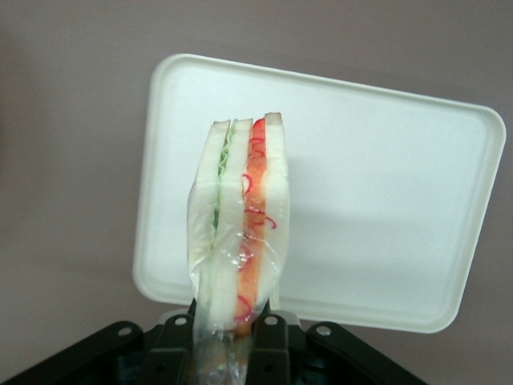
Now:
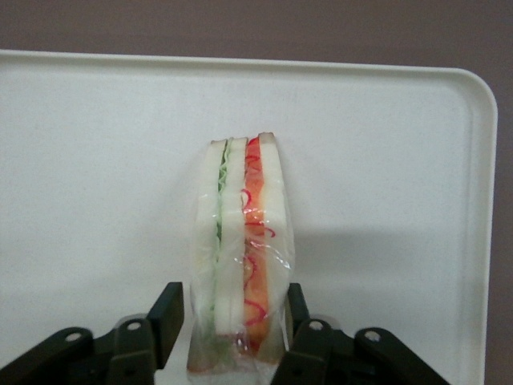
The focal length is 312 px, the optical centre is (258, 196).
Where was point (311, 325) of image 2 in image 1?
on the gripper
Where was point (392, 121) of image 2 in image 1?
[434, 135]
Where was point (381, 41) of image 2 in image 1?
[437, 79]
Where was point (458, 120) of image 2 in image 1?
[478, 141]
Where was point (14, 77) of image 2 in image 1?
[191, 72]
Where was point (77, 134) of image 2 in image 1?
[226, 116]
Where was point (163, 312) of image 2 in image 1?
on the gripper
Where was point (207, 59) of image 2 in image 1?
[320, 77]
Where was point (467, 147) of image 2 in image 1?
[480, 160]
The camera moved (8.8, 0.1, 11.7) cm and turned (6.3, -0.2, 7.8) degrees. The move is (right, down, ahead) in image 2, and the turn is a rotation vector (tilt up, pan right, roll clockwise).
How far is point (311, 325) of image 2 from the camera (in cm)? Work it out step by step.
Match in image 1: it moves with the camera, so can't triangulate
Depth ≈ 11.5 cm
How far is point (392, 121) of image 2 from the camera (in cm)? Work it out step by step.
Match in image 1: (434, 135)
Lens distortion: small
Corrected for the turn = (434, 135) rotated by (-6.3, 0.2, -7.8) degrees = (425, 147)
Shift in x = 425 − 392 = 33 px
Pixels from centre = 425 − 258 = 167 px
Depth = (focal length × move right − pixels from centre × move ahead) ÷ shift = (312 × 8.8 − 167 × 11.7) ÷ 33 = (2745.6 − 1953.9) ÷ 33 = 791.7 ÷ 33 = 24.0 cm
